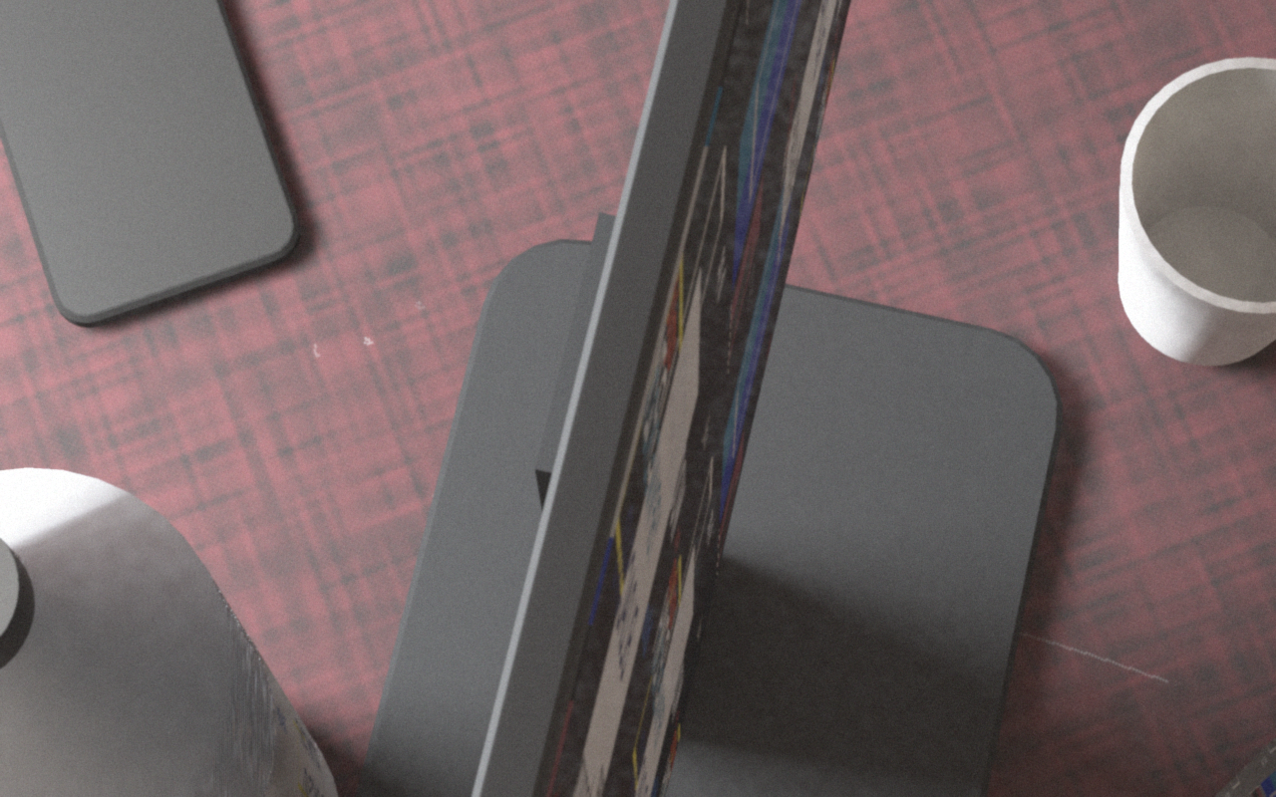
[INFO] pixel (433, 569) camera range: 90 centimeters
[INFO] estimated depth of pixel (189, 105): 95 centimeters
[INFO] measured depth of pixel (579, 573): 39 centimeters
[INFO] estimated depth of pixel (661, 5): 96 centimeters
[INFO] pixel (316, 692) camera range: 91 centimeters
[INFO] pixel (351, 521) distance from lens: 92 centimeters
[INFO] pixel (259, 591) depth from viewpoint: 91 centimeters
